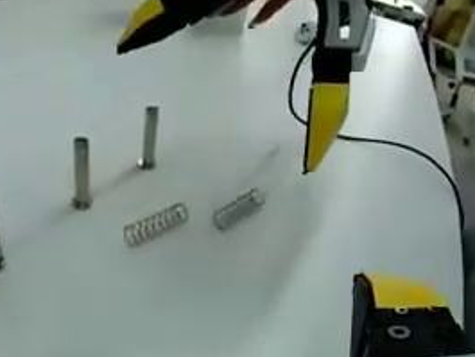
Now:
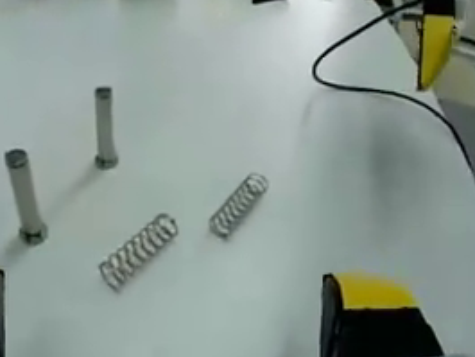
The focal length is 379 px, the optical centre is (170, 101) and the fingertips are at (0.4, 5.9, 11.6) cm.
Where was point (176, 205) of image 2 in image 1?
[191, 199]
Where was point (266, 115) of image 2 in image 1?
[284, 147]
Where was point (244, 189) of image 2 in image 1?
[247, 198]
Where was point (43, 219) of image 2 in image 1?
[91, 194]
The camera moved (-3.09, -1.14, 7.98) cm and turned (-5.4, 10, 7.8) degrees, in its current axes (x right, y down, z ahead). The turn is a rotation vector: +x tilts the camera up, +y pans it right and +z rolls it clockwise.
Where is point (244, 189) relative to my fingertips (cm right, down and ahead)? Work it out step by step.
Same point in image 1: (247, 198)
Lens distortion: small
With the camera's turn undone = (247, 198) rotated by (5.4, -10, -7.8) degrees = (189, 153)
Disparity in x = 189 - 244 = -55 px
Pixels from centre = 189 - 170 = 19 px
Depth = (focal length * move right - pixels from centre * move ahead) / disparity = (379 * (-3.09) - 19 * 7.98) / (-55) = (-1171.11 - 151.62) / (-55) = -1322.73 / (-55) = 24.0 cm
Right of the camera: about 4.9 cm
Down from the camera: about 5.8 cm
From the fingertips = (right, down, depth) - fingertips = (4.9, 5.8, 24.0) - (0.4, 5.9, 11.6) = (4.5, -0.1, 12.4) cm
Between the fingers? no
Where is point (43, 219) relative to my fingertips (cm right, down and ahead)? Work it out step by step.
Same point in image 1: (91, 194)
Lens distortion: too large to triangulate
Depth by eye: about 21.3 cm
Right of the camera: about -7.7 cm
Down from the camera: about 7.2 cm
From the fingertips = (right, down, depth) - fingertips = (-7.7, 7.2, 21.3) - (0.4, 5.9, 11.6) = (-8.1, 1.3, 9.7) cm
Between the fingers? no
